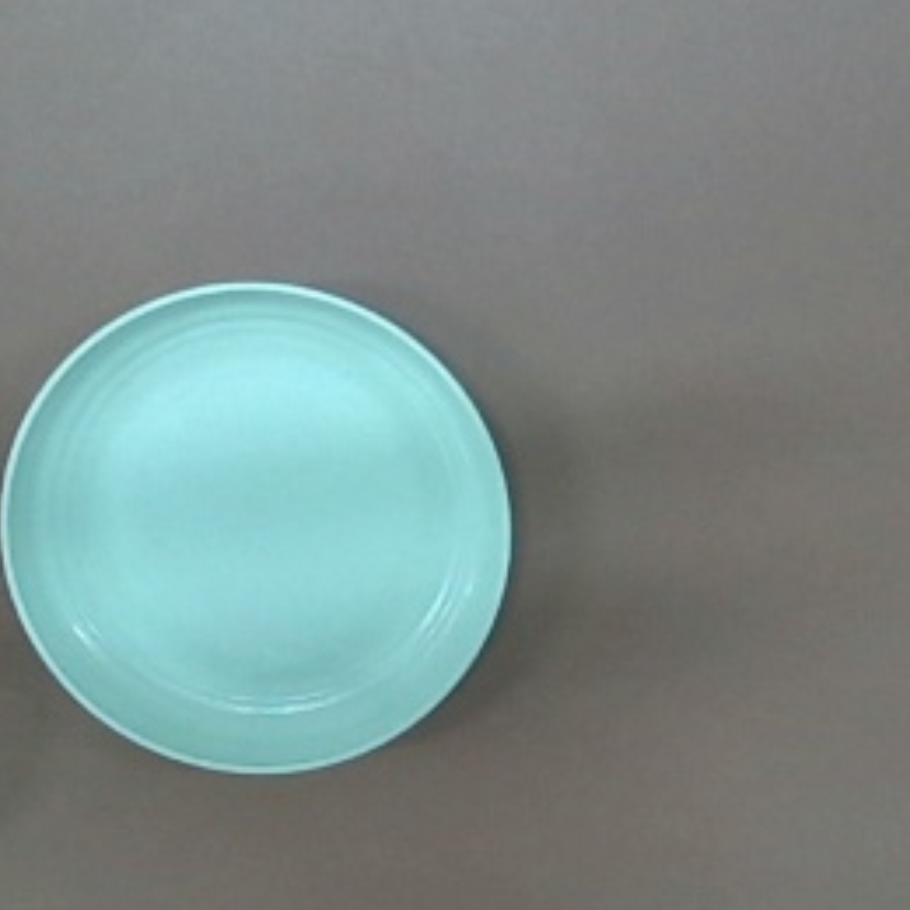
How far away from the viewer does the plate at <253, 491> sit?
54.6 cm
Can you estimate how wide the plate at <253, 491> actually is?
19.8 cm
